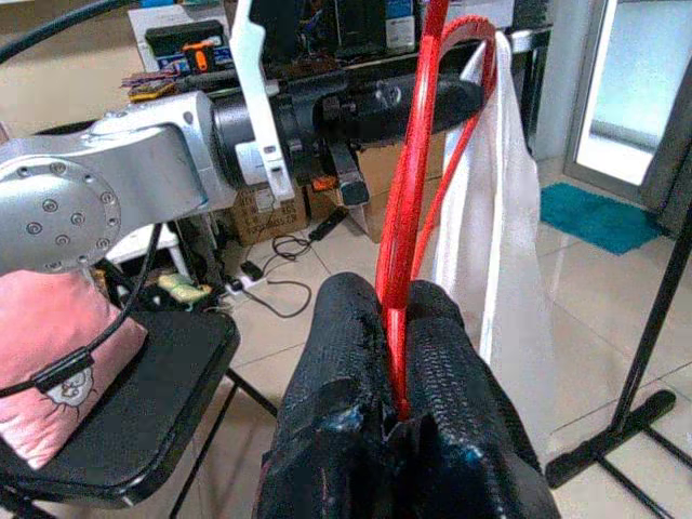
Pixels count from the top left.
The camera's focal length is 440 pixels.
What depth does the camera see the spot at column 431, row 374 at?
Roughly 6.4cm.
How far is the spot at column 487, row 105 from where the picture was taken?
Roughly 20.9cm.
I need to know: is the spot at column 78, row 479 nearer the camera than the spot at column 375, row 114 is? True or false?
False.
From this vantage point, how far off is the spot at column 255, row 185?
Roughly 24.1cm.
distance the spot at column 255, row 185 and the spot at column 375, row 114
Roughly 7.6cm.
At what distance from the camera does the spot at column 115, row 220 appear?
Roughly 21.6cm.
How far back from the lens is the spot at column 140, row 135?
Roughly 20.8cm.
